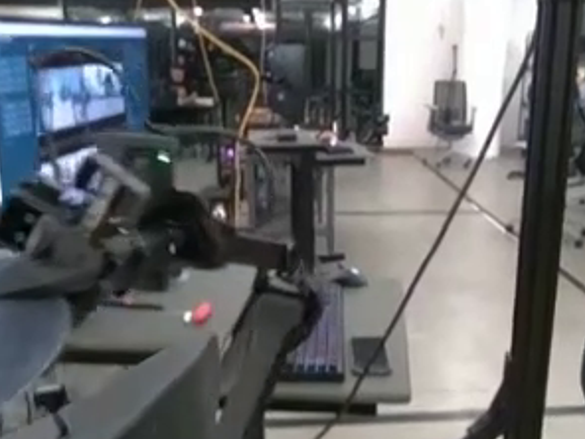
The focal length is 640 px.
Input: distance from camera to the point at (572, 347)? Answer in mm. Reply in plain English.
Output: From the viewpoint of this photo, the point at (572, 347) is 3354 millimeters away.
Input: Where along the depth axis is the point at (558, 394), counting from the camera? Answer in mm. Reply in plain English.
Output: Relative to the camera, the point at (558, 394) sits at a depth of 2882 millimeters.
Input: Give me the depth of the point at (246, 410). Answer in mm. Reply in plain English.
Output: Looking through the camera, the point at (246, 410) is about 774 millimeters away.
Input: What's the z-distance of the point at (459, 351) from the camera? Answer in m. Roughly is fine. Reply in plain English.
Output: The range from the camera to the point at (459, 351) is 3.31 meters.
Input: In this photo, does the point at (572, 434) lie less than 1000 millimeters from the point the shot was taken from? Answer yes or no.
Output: No
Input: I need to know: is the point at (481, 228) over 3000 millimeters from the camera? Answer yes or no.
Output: Yes
